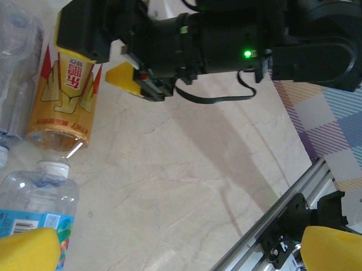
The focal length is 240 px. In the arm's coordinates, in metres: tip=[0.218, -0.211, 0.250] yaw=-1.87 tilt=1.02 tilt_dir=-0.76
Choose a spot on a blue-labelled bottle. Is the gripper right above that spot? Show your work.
Blue-labelled bottle: at (26, 212)
Going straight down, the gripper lands at: (57, 250)
Gap right in the image ≈ -0.042 m
Gap up in the image ≈ 0.027 m
Image right, in the arm's axes = (cos(yaw), sin(yaw)) = (cos(-1.87), sin(-1.87)) = (-0.295, -0.956)
Image up, in the arm's axes = (-sin(yaw), cos(yaw)) = (0.956, -0.295)
Move = gap right × image right + gap up × image up = -0.042 × (-0.295, -0.956) + 0.027 × (0.956, -0.295) = (0.038, 0.032) m
New position = tip + move = (0.218, -0.211) + (0.038, 0.032) = (0.256, -0.179) m
Length of the move = √(0.038² + 0.032²) = 0.050 m
Lined up (within 0.02 m)? 0.050 ≥ 0.02, so no
